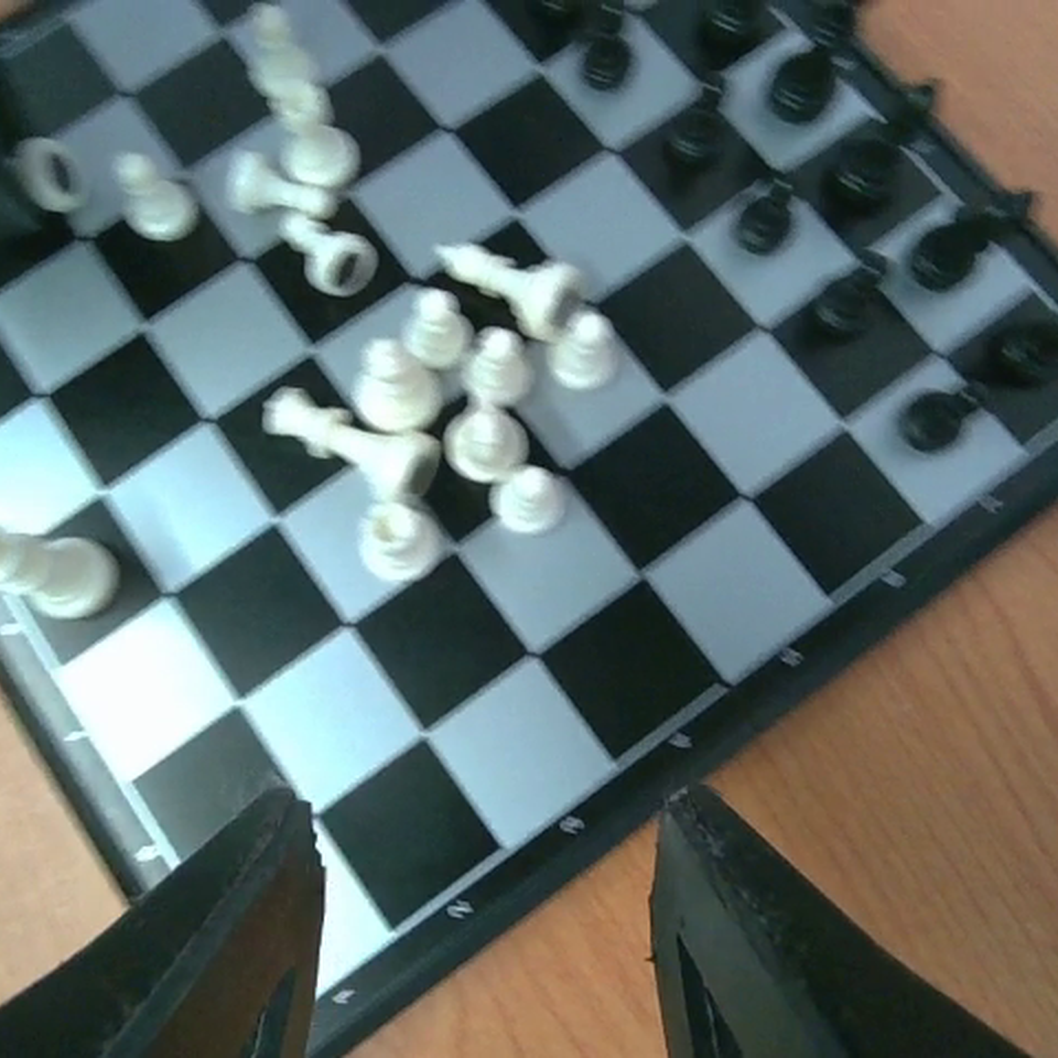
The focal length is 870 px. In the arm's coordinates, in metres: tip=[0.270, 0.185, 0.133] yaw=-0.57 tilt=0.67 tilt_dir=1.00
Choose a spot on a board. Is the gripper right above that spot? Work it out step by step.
Board: pixel (481, 721)
Where the gripper would land: (484, 777)
Offset right in the picture ≈ -0.001 m
Offset up in the picture ≈ 0.012 m
Picture right, in the arm's axes = (cos(yaw), sin(yaw)) = (cos(-0.57), sin(-0.57)) = (0.842, -0.540)
Picture up, in the arm's axes = (-sin(yaw), cos(yaw)) = (0.540, 0.842)
Move = offset right * picture right + offset up * picture up = -0.001 * (0.842, -0.540) + 0.012 * (0.540, 0.842) = (0.006, 0.011) m
Target = tip + move = (0.270, 0.185) + (0.006, 0.011) = (0.276, 0.196) m
Distance to move = sqrt(0.006^2 + 0.011^2) = 0.013 m
Lined up (within 0.02 m)? 0.013 < 0.02, so yes
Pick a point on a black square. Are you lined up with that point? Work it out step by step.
Black square: pixel (408, 832)
Where the gripper would land: (484, 777)
Offset right in the picture ≈ -0.017 m
Offset up in the picture ≈ -0.013 m
Picture right, in the arm's axes = (cos(yaw), sin(yaw)) = (cos(-0.57), sin(-0.57)) = (0.842, -0.540)
Picture up, in the arm's axes = (-sin(yaw), cos(yaw)) = (0.540, 0.842)
Move = offset right * picture right + offset up * picture up = -0.017 * (0.842, -0.540) + (-0.013) * (0.540, 0.842) = (-0.021, -0.002) m
Target = tip + move = (0.270, 0.185) + (-0.021, -0.002) = (0.249, 0.183) m
Distance to move = sqrt((-0.021)^2 + (-0.002)^2) = 0.021 m
Lined up (within 0.02 m)? 0.021 >= 0.02, so no
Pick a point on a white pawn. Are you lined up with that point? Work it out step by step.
White pawn: pixel (397, 391)
Where the gripper would land: (484, 777)
Offset right in the picture ≈ -0.021 m
Offset up in the picture ≈ 0.089 m
Picture right, in the arm's axes = (cos(yaw), sin(yaw)) = (cos(-0.57), sin(-0.57)) = (0.842, -0.540)
Picture up, in the arm's axes = (-sin(yaw), cos(yaw)) = (0.540, 0.842)
Move = offset right * picture right + offset up * picture up = -0.021 * (0.842, -0.540) + 0.089 * (0.540, 0.842) = (0.030, 0.086) m
Target = tip + move = (0.270, 0.185) + (0.030, 0.086) = (0.300, 0.271) m
Distance to move = sqrt(0.030^2 + 0.086^2) = 0.091 m
Lined up (within 0.02 m)? 0.091 >= 0.02, so no
